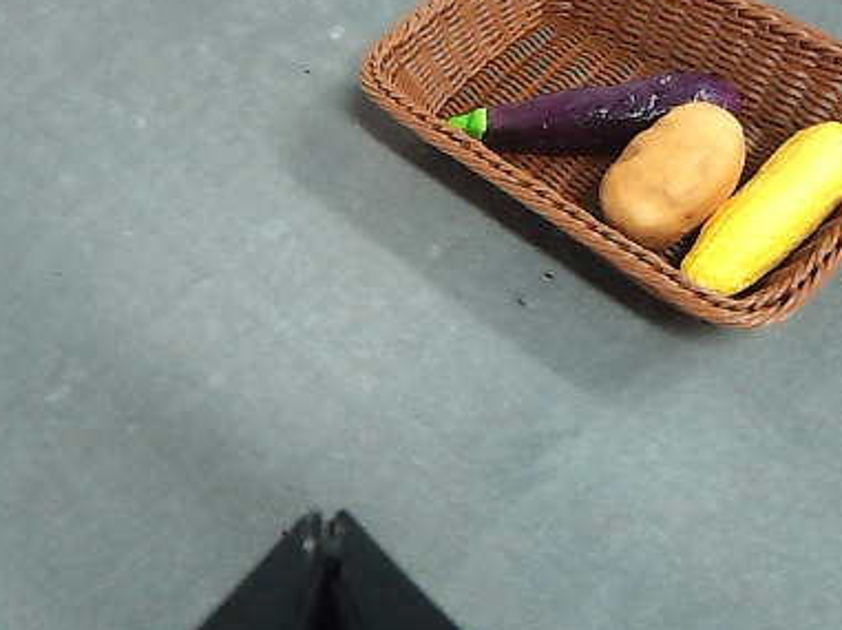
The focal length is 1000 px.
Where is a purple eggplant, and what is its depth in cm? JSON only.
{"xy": [611, 109], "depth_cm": 58.9}
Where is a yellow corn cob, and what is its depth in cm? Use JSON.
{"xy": [776, 208], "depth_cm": 52.9}
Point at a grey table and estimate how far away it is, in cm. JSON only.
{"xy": [45, 365], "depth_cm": 61.4}
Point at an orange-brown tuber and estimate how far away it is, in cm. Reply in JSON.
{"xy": [672, 171], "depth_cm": 54.4}
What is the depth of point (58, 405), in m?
0.598
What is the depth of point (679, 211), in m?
0.544
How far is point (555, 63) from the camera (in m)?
0.673
